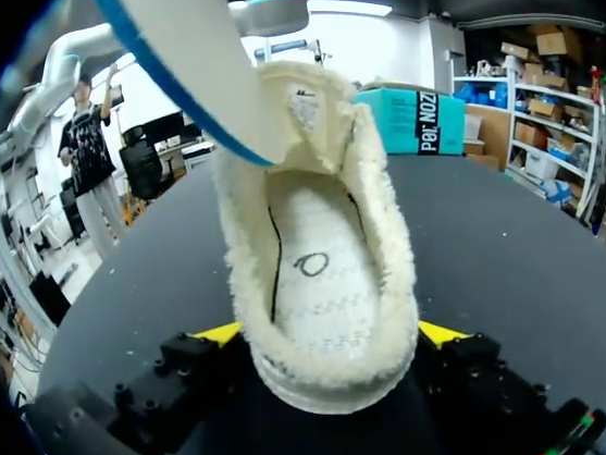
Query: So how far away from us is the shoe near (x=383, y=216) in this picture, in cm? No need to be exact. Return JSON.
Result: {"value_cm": 9}
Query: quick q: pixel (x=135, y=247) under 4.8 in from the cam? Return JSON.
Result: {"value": false}
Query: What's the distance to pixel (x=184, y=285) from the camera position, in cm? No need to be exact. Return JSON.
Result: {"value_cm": 16}
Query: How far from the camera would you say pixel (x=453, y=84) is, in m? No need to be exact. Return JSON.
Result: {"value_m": 2.61}
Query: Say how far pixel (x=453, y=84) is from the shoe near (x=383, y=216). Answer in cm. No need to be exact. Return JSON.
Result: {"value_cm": 421}
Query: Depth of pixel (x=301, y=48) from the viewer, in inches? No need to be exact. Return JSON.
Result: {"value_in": 56}
